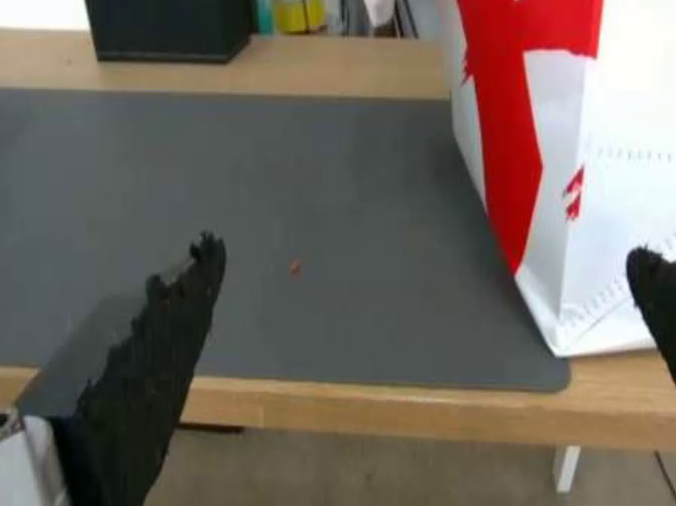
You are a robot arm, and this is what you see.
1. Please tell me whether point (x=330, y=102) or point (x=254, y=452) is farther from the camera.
point (x=254, y=452)
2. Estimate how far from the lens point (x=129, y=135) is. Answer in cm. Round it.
57
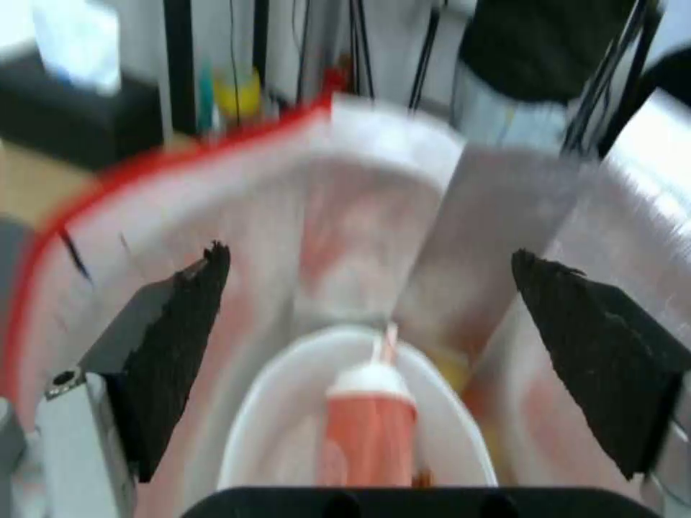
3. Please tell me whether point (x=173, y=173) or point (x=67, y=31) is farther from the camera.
point (x=67, y=31)
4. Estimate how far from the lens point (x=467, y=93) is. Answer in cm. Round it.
94
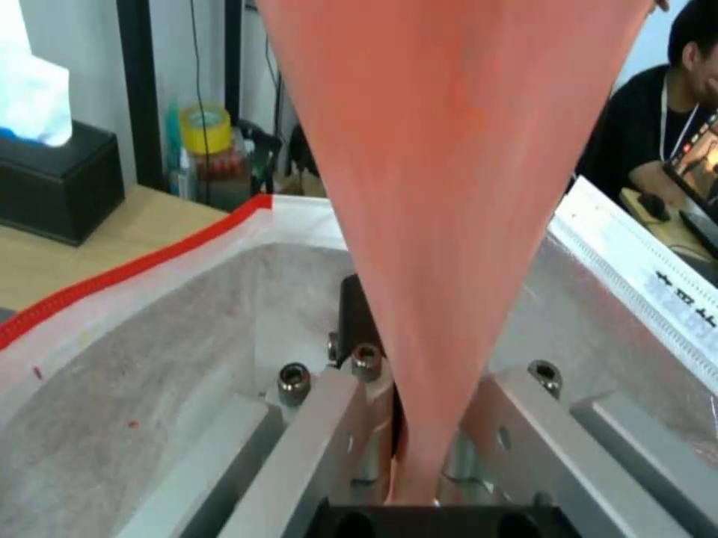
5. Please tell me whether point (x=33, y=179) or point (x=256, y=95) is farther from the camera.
point (x=256, y=95)
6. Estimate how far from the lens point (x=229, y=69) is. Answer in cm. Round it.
118
